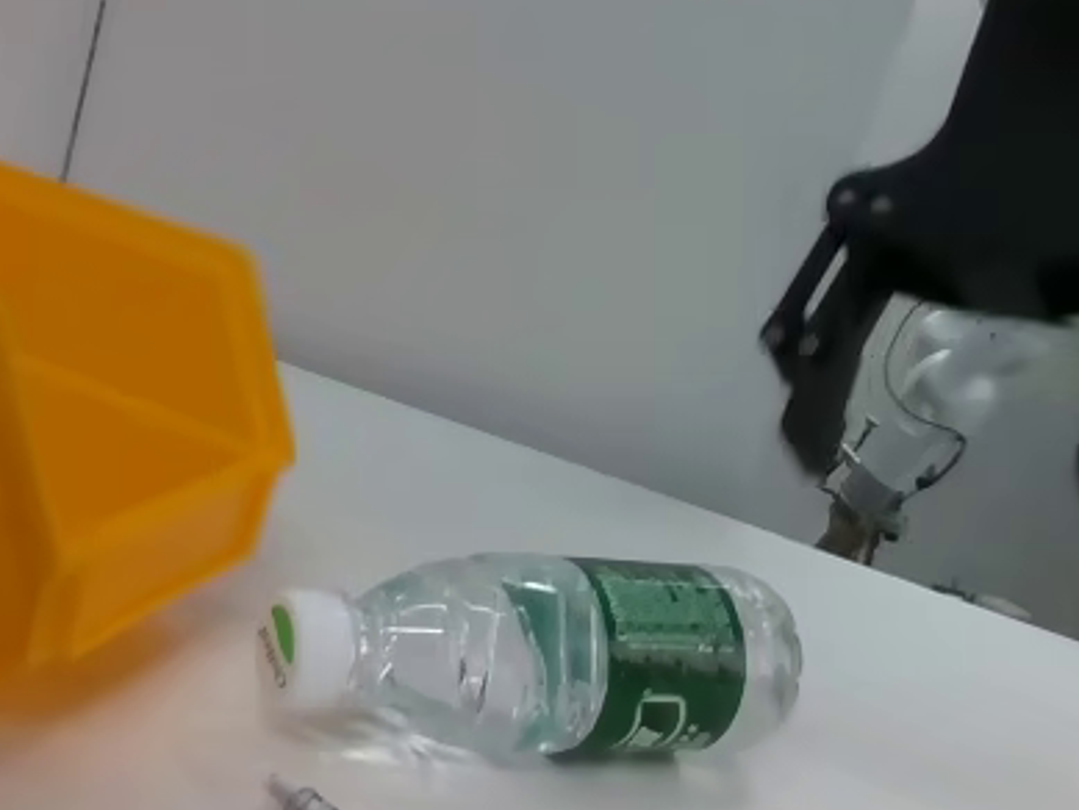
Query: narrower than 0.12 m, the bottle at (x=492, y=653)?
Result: yes
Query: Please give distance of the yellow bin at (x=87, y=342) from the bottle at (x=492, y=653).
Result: 0.174 m
